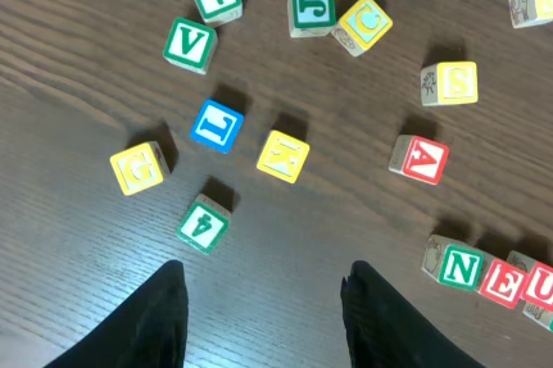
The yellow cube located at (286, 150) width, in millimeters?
The yellow cube located at (286, 150): about 30 millimeters.
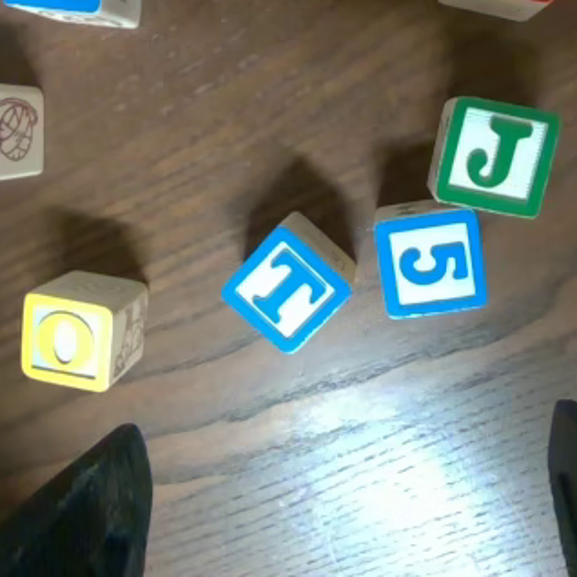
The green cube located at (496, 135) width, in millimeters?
The green cube located at (496, 135): about 33 millimeters.
